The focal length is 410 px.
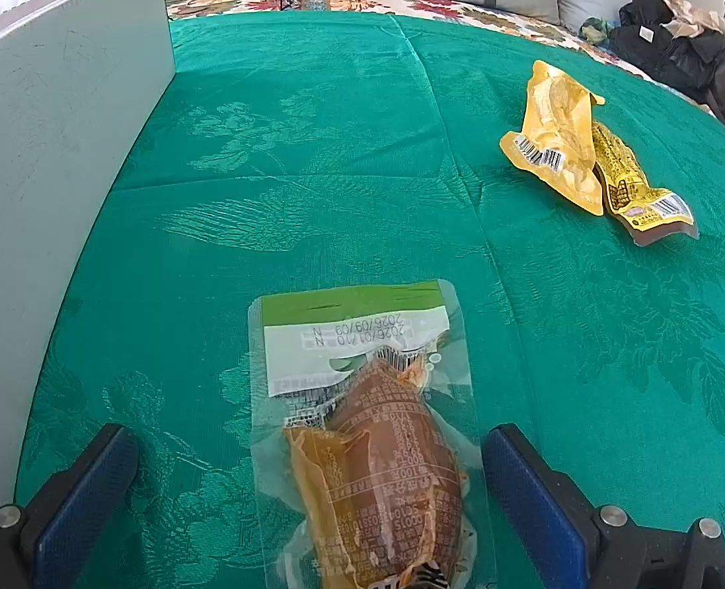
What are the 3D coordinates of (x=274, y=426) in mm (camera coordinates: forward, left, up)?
(112, 25, -39)

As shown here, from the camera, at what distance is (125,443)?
0.09 m

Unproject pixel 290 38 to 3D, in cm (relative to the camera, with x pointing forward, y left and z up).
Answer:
(32.9, 6.0, 24.6)

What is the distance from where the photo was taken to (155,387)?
0.376 ft

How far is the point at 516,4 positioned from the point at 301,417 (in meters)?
1.34

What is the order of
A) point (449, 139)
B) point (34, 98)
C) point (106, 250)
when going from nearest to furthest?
point (34, 98), point (106, 250), point (449, 139)

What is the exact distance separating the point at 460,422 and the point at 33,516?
11.7 cm

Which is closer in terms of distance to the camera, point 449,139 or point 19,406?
point 19,406

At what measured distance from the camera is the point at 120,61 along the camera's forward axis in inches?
6.52

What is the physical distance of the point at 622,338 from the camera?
0.15 m

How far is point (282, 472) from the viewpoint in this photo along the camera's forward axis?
10.4 centimetres

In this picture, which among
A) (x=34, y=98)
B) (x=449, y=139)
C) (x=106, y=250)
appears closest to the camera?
(x=34, y=98)

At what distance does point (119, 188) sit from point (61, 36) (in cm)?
8.6

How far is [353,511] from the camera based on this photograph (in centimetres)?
8.1

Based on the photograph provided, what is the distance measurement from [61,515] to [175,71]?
0.33 m

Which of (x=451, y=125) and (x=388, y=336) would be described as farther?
(x=451, y=125)

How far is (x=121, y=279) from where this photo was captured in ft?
0.46

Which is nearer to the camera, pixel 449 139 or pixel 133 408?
pixel 133 408

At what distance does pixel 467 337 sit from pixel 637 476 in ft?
0.28

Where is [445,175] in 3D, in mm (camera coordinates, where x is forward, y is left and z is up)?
(199, -43, 60)

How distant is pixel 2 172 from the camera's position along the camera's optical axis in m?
0.09

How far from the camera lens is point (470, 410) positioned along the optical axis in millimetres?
122

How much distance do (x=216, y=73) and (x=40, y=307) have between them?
0.23 metres
